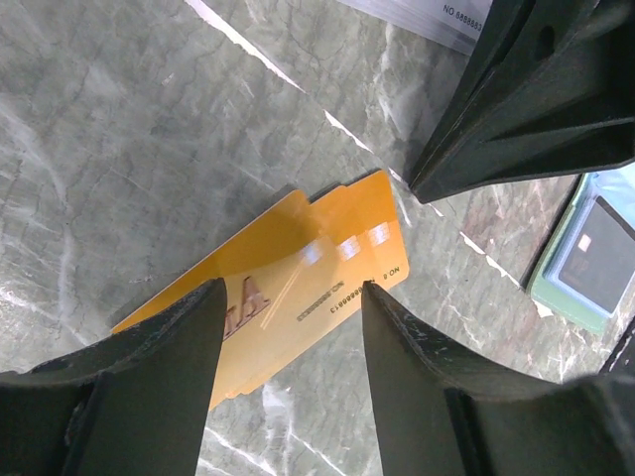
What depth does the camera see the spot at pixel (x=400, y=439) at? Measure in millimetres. 86 millimetres
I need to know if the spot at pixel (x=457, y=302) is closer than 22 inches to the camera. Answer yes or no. Yes
